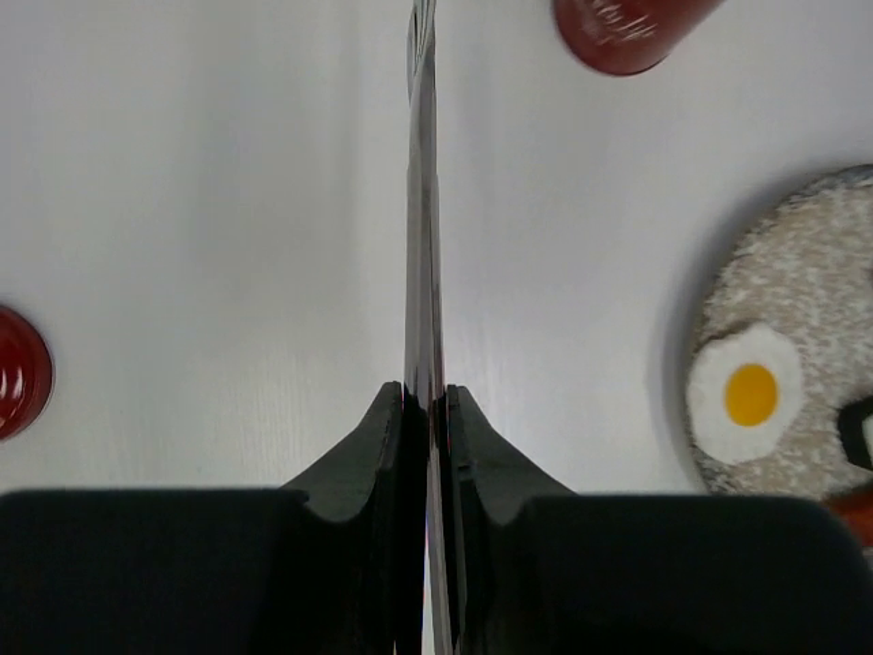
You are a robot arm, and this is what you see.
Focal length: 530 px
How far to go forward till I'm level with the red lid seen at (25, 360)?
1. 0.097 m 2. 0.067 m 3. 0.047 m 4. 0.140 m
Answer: 1
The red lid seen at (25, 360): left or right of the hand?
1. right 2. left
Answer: 2
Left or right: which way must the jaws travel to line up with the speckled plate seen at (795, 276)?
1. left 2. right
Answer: 2
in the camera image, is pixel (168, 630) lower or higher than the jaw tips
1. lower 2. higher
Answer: 1
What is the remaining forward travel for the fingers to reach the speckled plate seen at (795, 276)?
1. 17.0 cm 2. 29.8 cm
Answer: 1
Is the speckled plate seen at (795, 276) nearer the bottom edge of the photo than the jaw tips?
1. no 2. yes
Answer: 1
